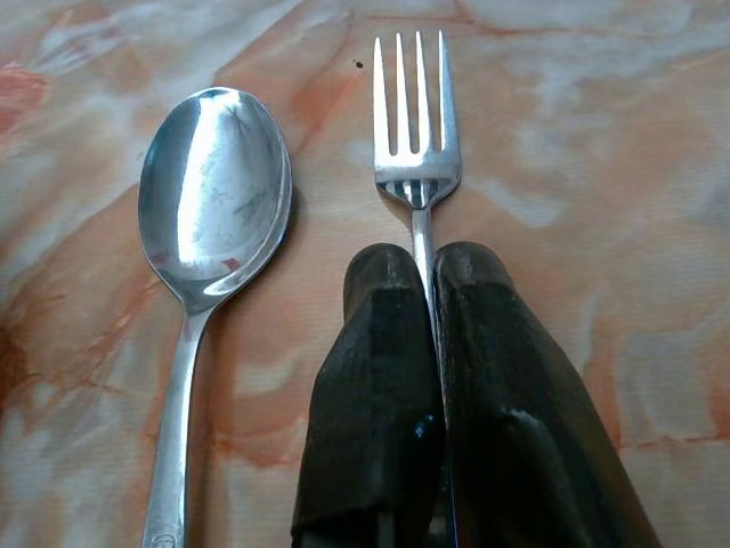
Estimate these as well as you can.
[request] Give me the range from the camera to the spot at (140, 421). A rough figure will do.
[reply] 10 centimetres
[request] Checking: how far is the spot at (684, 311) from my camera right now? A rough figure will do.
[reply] 9 centimetres
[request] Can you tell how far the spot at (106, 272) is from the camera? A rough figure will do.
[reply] 12 centimetres
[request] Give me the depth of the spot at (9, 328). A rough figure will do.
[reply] 11 centimetres
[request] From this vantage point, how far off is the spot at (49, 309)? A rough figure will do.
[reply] 11 centimetres
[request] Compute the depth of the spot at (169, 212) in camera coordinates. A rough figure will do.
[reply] 12 centimetres
